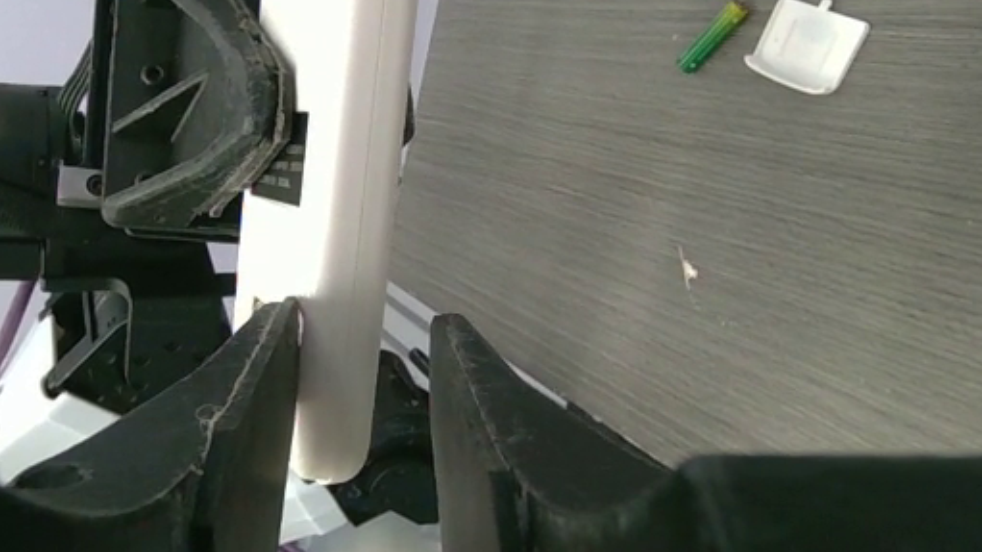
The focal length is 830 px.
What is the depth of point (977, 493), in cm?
3.4
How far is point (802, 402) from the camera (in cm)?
36.4
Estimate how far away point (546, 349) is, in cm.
51.9
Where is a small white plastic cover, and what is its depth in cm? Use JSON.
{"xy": [811, 39], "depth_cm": 37.4}
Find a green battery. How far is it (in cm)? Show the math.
Pixel: (731, 16)
Edge pixels: (683, 70), (742, 4)
Apparent span = sqrt((742 - 683)**2 + (70 - 4)**2) = 89 px
Actual span ~ 4.2 cm
Depth = focal length * actual span / apparent span = 830 * 4.2 / 89 = 39.2 cm
